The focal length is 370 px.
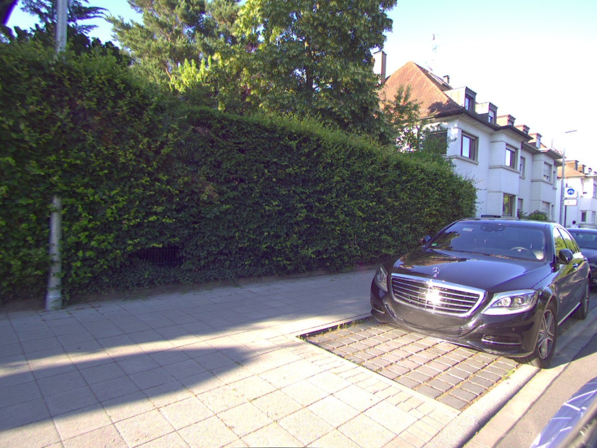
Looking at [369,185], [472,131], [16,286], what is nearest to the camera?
[16,286]

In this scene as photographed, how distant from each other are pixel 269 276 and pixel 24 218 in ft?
13.6

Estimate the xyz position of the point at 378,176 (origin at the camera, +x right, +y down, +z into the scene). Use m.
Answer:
(1.92, -1.11, 9.05)

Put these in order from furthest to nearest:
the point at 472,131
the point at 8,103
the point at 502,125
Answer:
1. the point at 502,125
2. the point at 472,131
3. the point at 8,103

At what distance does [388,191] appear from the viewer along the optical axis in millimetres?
9553

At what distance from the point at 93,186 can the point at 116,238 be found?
74 centimetres

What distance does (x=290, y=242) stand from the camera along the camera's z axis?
7339mm

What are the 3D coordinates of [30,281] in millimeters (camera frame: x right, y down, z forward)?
(-3291, 679, 4377)

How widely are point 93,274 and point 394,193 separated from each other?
731cm

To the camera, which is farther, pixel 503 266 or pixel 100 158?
pixel 100 158

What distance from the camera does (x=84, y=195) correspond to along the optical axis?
4.70m

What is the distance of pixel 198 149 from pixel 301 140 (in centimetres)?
218

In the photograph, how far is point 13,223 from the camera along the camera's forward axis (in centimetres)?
425

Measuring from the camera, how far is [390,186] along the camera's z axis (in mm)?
9591

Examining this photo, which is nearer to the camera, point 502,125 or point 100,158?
point 100,158

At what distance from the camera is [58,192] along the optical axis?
177 inches

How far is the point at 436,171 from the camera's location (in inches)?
451

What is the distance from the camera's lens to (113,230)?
5.01m

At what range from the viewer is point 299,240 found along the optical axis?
7.40 metres

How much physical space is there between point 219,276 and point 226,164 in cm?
185

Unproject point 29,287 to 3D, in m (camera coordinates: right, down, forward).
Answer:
(-3.34, 0.76, 4.43)

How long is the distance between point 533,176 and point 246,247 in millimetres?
30459

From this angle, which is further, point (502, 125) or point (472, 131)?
point (502, 125)
